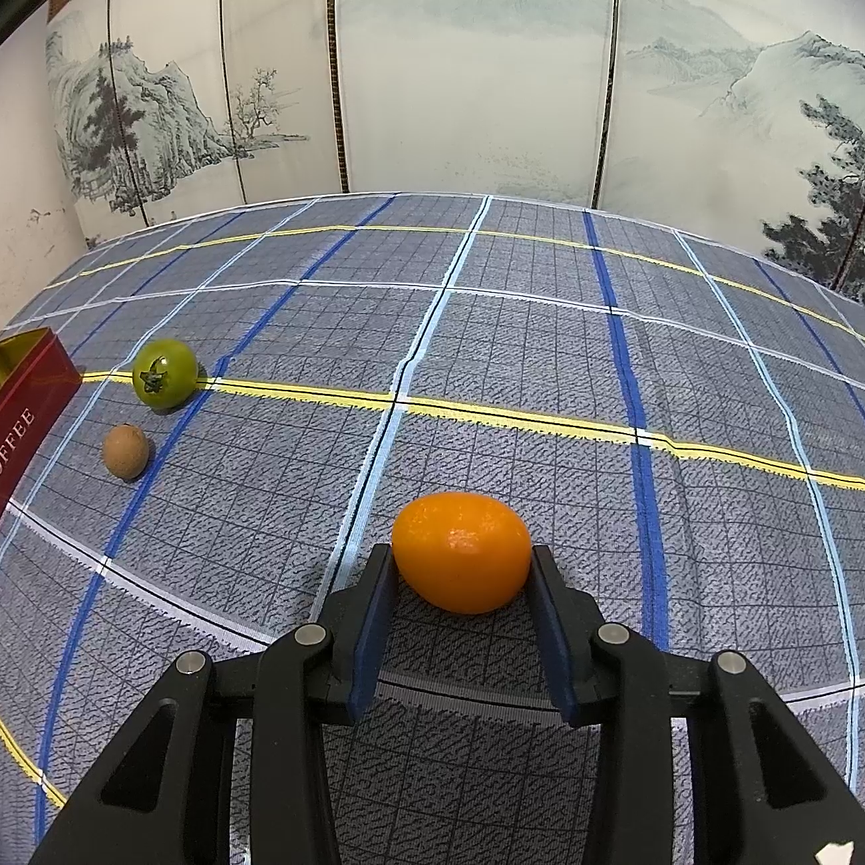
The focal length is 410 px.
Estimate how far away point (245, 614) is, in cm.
11.4
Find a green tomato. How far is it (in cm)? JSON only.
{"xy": [164, 371], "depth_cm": 15.6}
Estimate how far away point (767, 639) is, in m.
0.103
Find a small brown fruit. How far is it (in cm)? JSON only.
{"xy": [124, 450], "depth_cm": 13.6}
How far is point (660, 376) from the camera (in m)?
0.189
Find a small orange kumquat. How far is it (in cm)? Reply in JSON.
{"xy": [462, 553], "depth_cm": 9.9}
